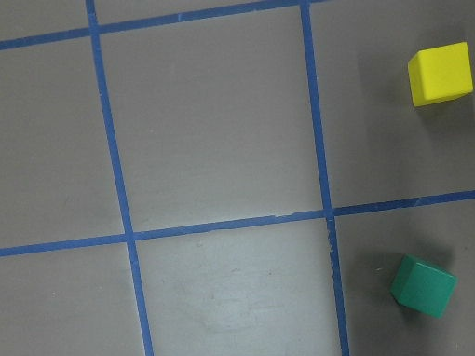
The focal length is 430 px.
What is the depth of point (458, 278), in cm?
51.2
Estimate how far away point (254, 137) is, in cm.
50.0
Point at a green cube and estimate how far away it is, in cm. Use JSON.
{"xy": [424, 285], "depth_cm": 46.2}
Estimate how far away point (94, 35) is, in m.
0.492
